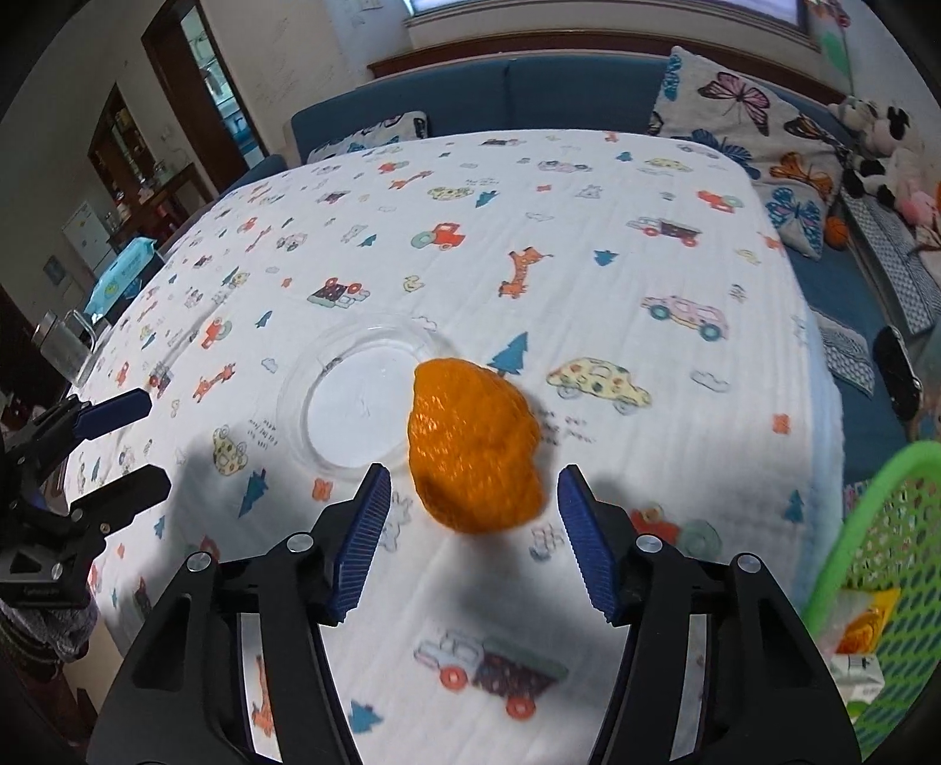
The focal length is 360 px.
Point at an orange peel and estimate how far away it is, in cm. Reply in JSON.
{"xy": [476, 447], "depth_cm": 12.9}
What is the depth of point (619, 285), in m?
0.20
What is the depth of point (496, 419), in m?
0.13
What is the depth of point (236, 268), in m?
0.35
